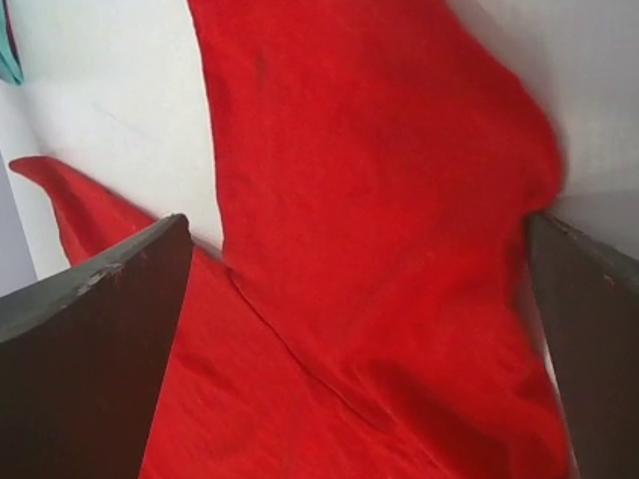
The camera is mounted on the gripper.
**Question:** How much space is there between your fingertips and the red cloth at (353, 370)?
**Answer:** 102 millimeters

